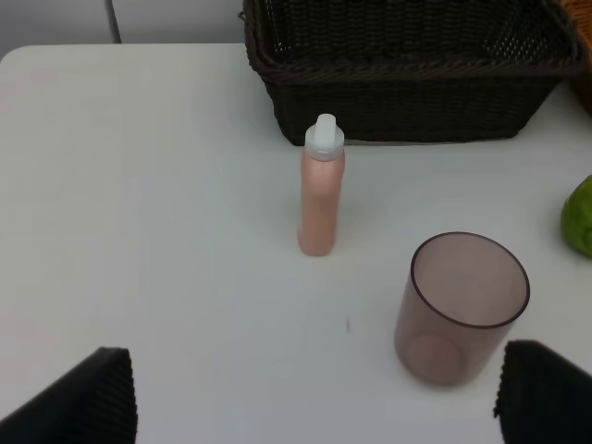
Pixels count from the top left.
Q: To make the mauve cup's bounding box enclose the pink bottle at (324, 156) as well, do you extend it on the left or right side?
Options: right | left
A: left
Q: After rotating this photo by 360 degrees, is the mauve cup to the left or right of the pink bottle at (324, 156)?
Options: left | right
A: right
